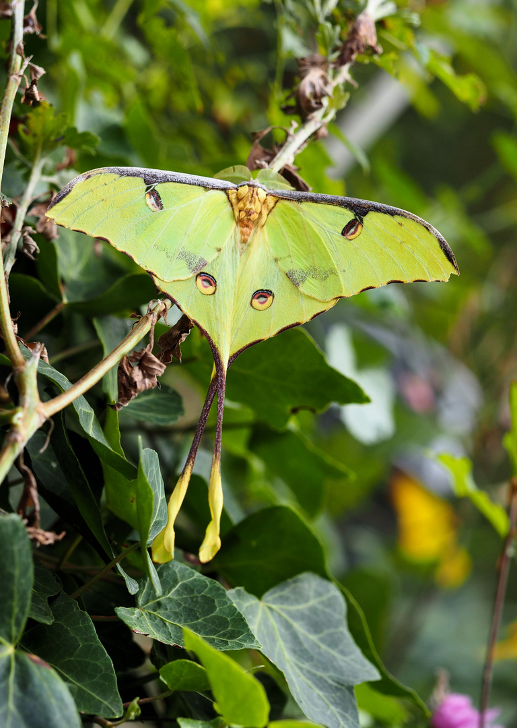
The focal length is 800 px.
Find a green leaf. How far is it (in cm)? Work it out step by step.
Location: (151, 508)
Edges: (141, 438), (157, 595)
Apparent size = √((157 − 141)² + (595 − 438)²) = 158 px
Actual size ≈ 4.0 cm
Distance from the camera = focal length × actual size ÷ apparent size = 800 × 4.0 ÷ 158 = 20.3 cm
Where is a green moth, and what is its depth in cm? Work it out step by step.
Location: (247, 263)
Edges: (46, 213), (456, 265)
Apparent size = √((456 − 46)² + (265 − 213)²) = 413 px
Actual size ≈ 11.3 cm
Distance from the camera = focal length × actual size ÷ apparent size = 800 × 11.3 ÷ 413 = 21.9 cm
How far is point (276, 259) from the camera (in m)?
0.226
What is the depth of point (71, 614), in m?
0.202
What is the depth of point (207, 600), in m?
0.222
